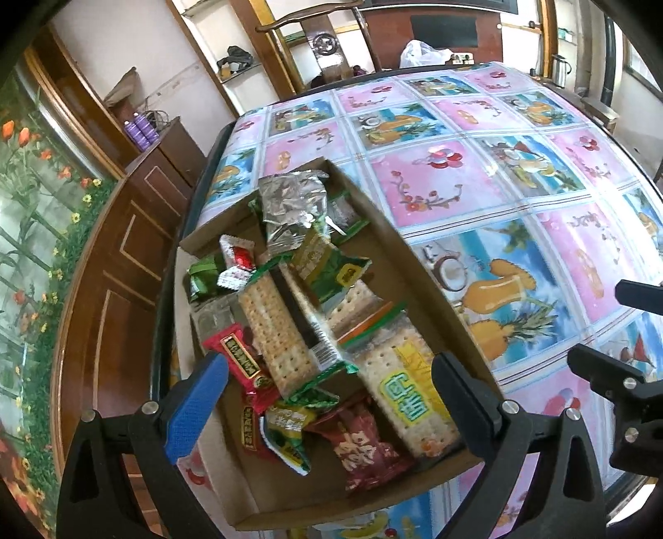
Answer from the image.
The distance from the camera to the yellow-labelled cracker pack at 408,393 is 140 mm.
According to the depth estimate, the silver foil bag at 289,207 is 215 mm from the camera.
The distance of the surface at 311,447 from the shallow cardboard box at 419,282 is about 147 mm.
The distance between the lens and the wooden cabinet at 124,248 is 827 mm.
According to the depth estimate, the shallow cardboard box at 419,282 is 179 mm from the camera.
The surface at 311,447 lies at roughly 158 mm from the camera.
